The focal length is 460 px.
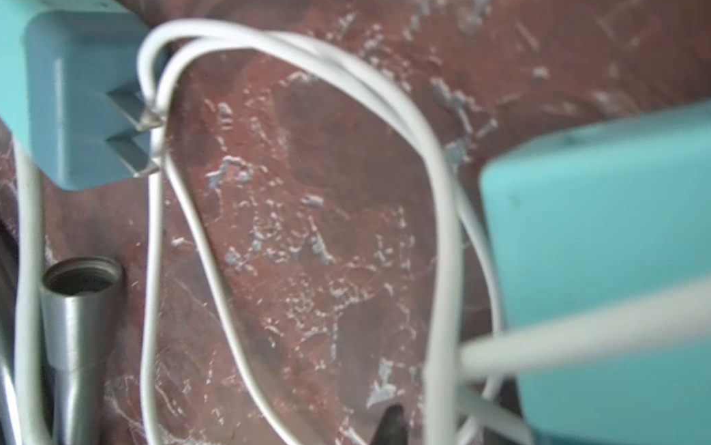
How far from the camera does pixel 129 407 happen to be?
0.761 ft

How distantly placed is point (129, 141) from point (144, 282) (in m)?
0.064

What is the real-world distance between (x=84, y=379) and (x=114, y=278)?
0.038 meters

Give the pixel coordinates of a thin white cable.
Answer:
[440,260]

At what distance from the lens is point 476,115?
0.258 ft

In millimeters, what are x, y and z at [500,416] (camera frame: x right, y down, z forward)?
(28, 34, 89)

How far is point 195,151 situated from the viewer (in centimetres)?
14.0

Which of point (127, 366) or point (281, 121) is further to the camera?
point (127, 366)

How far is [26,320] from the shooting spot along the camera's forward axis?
0.650 ft

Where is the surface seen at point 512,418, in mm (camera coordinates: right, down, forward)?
(31, 35, 88)

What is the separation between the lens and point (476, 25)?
7.3cm

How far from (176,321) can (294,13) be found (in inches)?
4.62

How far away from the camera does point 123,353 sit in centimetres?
21.9

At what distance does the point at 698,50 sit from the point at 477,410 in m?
0.071

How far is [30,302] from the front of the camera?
0.198 meters

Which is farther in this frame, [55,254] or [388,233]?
[55,254]

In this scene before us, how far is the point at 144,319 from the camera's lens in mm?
196

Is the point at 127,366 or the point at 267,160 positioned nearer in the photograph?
the point at 267,160
